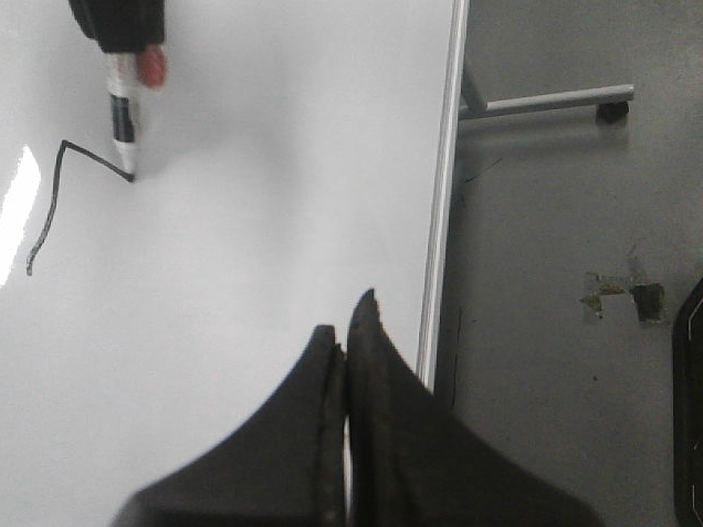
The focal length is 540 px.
Is the spot at pixel column 642, row 40 located more distant from the camera compared to the spot at pixel column 143, row 391?
yes
Give the depth of the spot at pixel column 491, row 148 relative to the camera.
125.9 centimeters
Find the depth of the spot at pixel column 486, row 58.
133.9 centimeters
Does the spot at pixel column 118, row 221 appear deeper in the image than the spot at pixel column 347, row 170?
no
